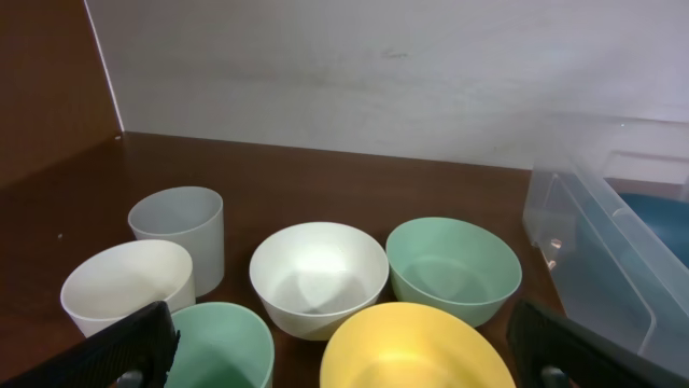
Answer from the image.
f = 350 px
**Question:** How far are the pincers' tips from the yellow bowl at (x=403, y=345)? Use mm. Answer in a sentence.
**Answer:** The Euclidean distance from the gripper fingertips to the yellow bowl at (x=403, y=345) is 194 millimetres.

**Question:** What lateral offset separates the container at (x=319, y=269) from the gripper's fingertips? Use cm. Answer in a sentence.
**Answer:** The lateral move that lines the hand up with the container at (x=319, y=269) is 2.7 centimetres left.

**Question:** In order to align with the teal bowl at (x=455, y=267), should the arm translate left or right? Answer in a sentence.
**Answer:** Relative to my fingers, the teal bowl at (x=455, y=267) is on my right.

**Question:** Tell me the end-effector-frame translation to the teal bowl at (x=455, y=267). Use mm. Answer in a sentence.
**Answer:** In the end effector's own frame, reaching the teal bowl at (x=455, y=267) takes a move of 115 millimetres right, 158 millimetres down and 225 millimetres forward.

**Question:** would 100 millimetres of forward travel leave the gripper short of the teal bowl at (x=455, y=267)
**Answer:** yes

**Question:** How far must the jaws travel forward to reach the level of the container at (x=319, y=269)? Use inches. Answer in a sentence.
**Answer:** The forward offset of the container at (x=319, y=269) from the gripper's fingertips along the approach axis is 8.4 inches.

